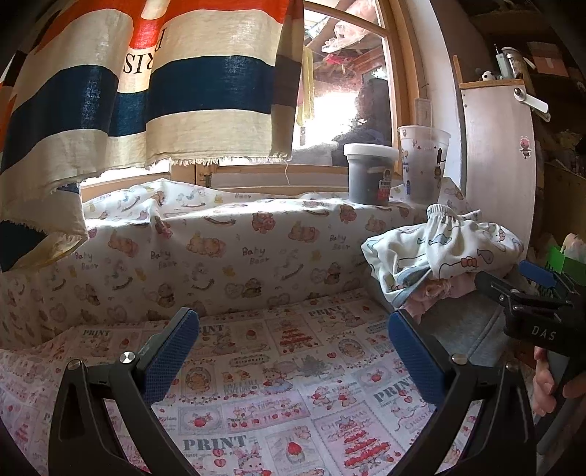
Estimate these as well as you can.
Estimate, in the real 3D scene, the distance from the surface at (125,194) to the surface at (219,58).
0.245 m
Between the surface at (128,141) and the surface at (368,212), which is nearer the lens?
The surface at (128,141)
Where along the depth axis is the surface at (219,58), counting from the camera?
0.163 m
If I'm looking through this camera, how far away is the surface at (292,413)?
0.156 m
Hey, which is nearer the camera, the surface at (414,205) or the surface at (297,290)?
The surface at (297,290)
